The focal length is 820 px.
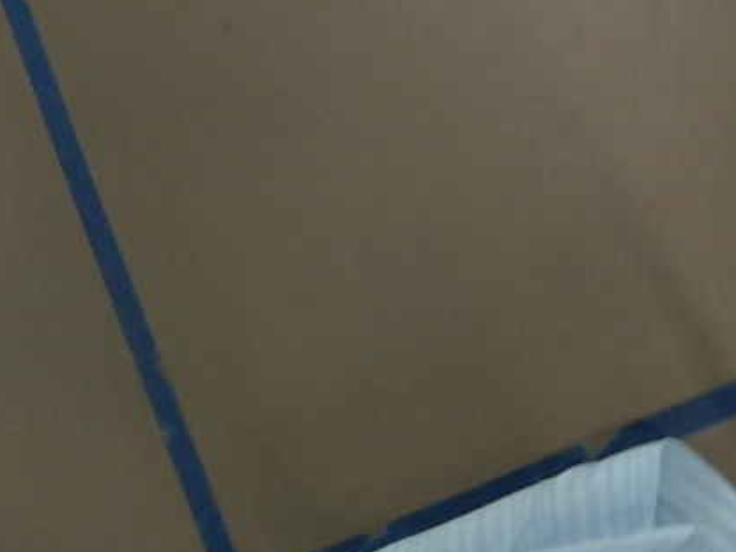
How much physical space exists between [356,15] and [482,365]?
0.416ft

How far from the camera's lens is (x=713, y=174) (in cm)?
24.4

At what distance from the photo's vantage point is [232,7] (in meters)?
0.294

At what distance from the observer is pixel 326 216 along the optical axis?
0.277 m

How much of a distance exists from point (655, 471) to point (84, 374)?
0.195 metres

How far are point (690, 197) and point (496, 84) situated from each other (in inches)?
2.81

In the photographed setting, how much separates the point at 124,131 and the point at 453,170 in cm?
12.2

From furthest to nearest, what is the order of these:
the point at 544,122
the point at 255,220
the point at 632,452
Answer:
the point at 255,220 → the point at 544,122 → the point at 632,452

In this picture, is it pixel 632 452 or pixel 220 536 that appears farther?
pixel 220 536

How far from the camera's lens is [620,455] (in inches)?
9.54

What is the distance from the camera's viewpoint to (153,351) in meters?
0.286

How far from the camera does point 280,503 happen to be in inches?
10.52

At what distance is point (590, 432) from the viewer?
0.246m

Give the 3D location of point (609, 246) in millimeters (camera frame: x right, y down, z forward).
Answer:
(75, -9, 251)

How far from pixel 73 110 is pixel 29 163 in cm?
2.6

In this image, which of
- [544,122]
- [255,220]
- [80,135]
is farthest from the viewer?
[80,135]

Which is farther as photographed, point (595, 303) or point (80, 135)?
point (80, 135)

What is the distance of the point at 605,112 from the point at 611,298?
0.193 feet

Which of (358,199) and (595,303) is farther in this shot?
(358,199)

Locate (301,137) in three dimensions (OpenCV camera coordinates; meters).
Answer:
(-0.023, -0.048, 0.283)

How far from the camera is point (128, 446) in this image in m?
0.284

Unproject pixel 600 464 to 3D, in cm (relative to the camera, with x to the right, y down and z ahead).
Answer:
(7.0, 5.7, 24.3)

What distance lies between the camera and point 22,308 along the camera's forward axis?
0.303 meters
